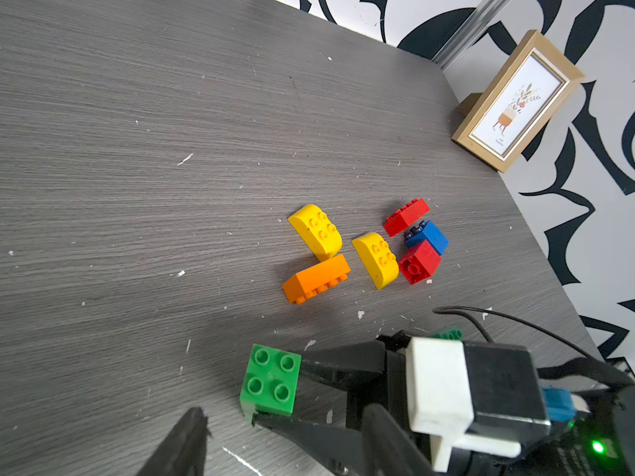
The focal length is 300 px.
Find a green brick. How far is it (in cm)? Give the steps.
Position in the image: (270, 386)
Edge pixels: (244, 380), (296, 390)
Size in pixels = √((296 - 244)² + (390 - 380)²) = 53 px
Physical size ≈ 3.1 cm
Depth = focal length · physical size / size in pixels = 300 · 3.1 / 53 = 17.5 cm
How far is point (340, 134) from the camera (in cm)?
43.9
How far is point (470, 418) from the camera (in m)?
0.113
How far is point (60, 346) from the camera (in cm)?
20.1
